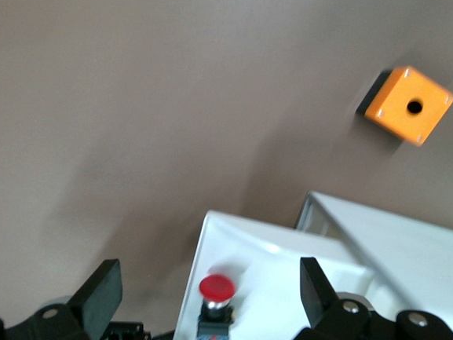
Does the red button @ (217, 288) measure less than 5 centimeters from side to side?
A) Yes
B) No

A) Yes

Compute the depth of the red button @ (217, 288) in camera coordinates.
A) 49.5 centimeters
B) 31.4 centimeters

B) 31.4 centimeters

